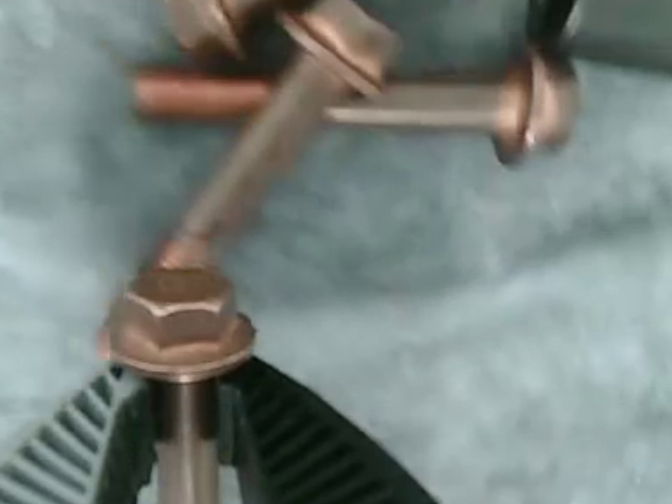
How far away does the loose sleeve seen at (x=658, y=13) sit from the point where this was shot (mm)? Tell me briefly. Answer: The camera is separated from the loose sleeve seen at (x=658, y=13) by 135 mm.
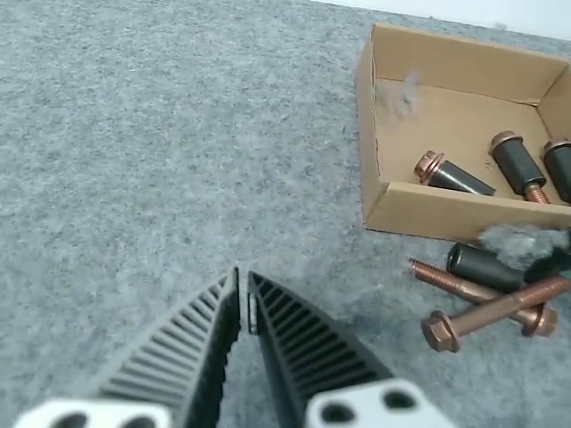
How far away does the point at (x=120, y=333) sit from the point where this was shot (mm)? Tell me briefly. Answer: The camera is separated from the point at (x=120, y=333) by 173 mm.
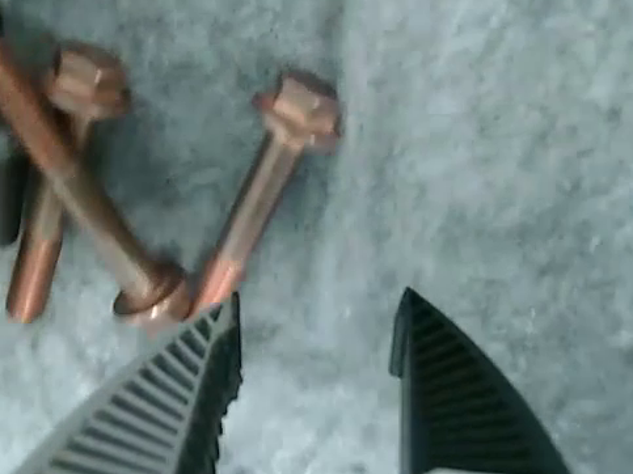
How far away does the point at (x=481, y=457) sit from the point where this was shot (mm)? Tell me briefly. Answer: The camera is separated from the point at (x=481, y=457) by 84 mm.
